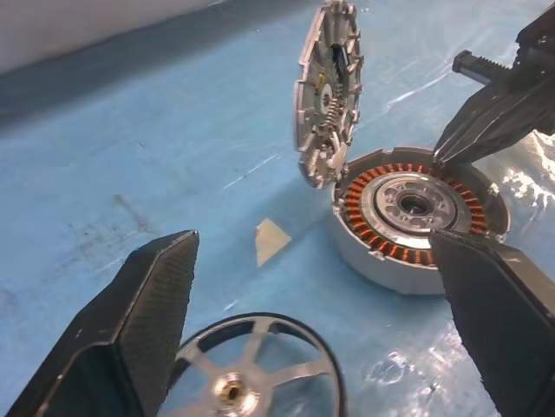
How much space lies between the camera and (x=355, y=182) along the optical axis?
0.695ft

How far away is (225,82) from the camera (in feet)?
1.212

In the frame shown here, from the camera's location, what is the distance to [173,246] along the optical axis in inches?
3.46

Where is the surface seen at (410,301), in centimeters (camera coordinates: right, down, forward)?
(7.2, 4.9, 18.6)

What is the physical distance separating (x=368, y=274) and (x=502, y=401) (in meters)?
0.111

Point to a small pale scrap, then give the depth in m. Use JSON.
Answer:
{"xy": [270, 240], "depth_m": 0.219}

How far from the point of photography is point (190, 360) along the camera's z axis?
0.529 feet

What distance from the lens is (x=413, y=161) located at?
218 millimetres

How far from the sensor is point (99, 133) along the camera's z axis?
0.320m

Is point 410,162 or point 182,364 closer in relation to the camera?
point 182,364

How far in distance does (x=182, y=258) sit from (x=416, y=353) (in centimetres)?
13.3

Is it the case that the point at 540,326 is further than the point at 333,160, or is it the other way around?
the point at 333,160

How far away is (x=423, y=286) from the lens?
0.559 feet

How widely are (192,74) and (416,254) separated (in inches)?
12.86

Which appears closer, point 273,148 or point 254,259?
point 254,259

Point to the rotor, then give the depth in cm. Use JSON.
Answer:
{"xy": [251, 376], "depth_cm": 14.2}

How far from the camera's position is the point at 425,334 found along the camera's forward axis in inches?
6.80

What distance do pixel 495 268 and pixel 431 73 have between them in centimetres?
34.2

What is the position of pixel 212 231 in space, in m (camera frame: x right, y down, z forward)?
(-0.044, 0.013, 0.227)
